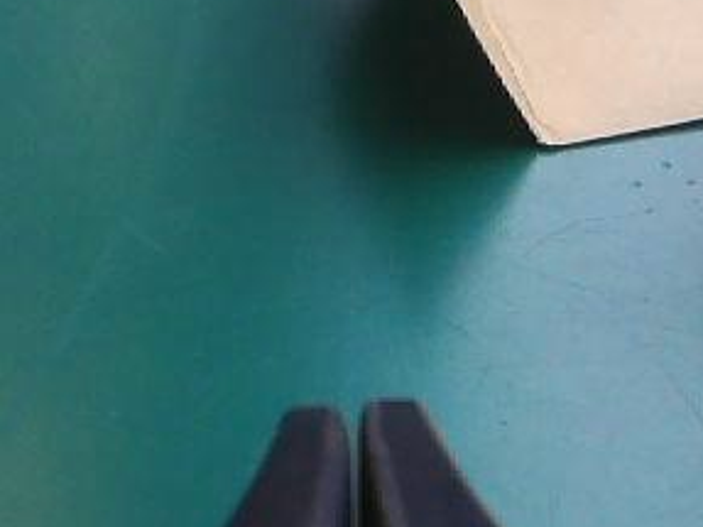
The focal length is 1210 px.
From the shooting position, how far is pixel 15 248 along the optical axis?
37.3 centimetres

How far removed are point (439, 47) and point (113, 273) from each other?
5.84 inches

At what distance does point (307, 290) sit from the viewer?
1.157ft

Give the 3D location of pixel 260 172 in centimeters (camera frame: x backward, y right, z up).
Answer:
(-39.0, -2.9, 2.9)

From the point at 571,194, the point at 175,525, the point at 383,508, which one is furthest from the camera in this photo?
the point at 571,194

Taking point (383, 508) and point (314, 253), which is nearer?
point (383, 508)

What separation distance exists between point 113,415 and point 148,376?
0.048ft

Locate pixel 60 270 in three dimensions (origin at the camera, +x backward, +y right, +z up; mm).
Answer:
(-365, -88, -2)

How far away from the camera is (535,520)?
0.969ft

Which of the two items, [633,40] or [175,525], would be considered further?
[633,40]

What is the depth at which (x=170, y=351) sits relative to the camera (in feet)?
1.11

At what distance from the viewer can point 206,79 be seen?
1.407 feet

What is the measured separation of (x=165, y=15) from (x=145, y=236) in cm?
12.2

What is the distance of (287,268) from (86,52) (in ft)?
0.46

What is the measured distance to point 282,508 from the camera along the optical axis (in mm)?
96

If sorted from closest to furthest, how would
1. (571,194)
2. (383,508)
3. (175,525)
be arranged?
(383,508) → (175,525) → (571,194)

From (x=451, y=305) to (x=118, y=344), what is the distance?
9.5cm

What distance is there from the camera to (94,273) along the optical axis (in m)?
0.36

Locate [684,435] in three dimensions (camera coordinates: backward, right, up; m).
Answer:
(-0.310, 0.083, -0.043)

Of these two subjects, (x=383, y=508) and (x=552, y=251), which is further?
(x=552, y=251)

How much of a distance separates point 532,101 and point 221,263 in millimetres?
122

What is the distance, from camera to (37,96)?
0.43m

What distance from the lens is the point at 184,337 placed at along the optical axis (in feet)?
1.12
